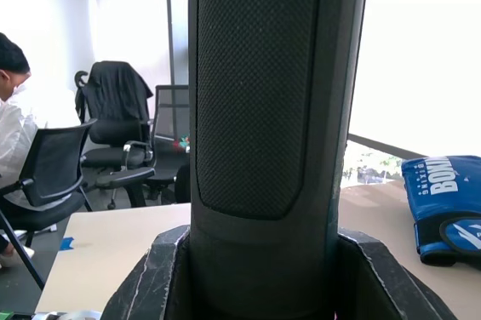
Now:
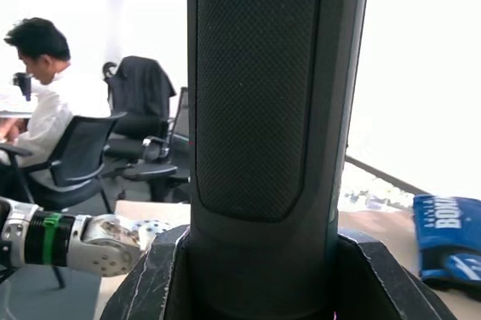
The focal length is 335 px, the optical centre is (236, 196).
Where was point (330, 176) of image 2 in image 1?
on the gripper
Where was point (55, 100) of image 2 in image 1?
[17, 115]
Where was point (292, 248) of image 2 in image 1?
on the gripper
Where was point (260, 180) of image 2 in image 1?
moved
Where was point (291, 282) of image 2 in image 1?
on the gripper
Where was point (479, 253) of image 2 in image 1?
out of view
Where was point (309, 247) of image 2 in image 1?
on the gripper
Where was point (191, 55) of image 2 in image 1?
on the gripper
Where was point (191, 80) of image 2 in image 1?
on the gripper
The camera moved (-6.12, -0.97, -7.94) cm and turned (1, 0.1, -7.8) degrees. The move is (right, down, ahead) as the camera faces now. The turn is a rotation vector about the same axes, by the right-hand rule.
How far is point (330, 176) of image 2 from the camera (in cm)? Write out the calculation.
Same point in image 1: it moves with the camera, so can't triangulate
Depth by eye ~ 6.7 cm
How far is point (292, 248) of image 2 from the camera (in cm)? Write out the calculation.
Same point in image 1: it moves with the camera, so can't triangulate
Depth by eye ~ 6.9 cm
